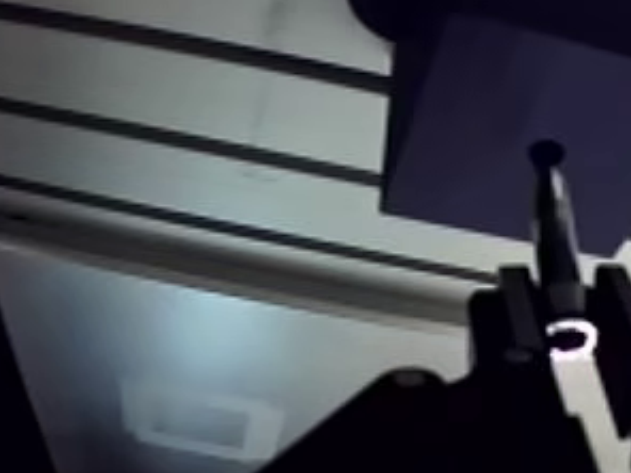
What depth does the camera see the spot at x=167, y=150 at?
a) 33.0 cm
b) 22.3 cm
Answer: a) 33.0 cm
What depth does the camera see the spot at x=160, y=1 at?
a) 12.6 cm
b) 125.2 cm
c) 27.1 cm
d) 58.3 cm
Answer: c) 27.1 cm
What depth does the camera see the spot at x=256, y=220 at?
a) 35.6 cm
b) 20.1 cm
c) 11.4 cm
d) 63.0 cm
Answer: a) 35.6 cm
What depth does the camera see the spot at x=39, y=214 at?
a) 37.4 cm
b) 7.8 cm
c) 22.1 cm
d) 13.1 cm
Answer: a) 37.4 cm
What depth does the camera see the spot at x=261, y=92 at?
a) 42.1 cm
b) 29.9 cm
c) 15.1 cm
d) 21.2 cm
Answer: b) 29.9 cm
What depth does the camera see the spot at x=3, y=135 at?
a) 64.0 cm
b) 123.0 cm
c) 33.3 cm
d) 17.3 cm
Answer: c) 33.3 cm
